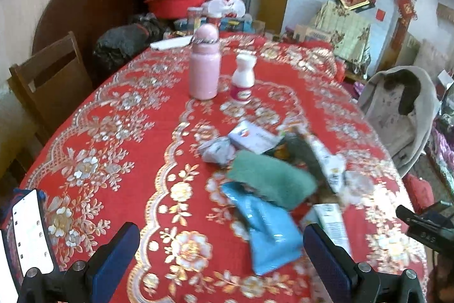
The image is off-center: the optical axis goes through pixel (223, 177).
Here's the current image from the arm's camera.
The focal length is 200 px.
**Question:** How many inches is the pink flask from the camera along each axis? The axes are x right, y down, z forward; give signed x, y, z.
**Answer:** (-1.2, -9.1, 13.4)

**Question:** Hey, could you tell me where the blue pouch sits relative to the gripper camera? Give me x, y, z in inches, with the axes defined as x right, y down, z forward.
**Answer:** (2.3, 3.0, 7.8)

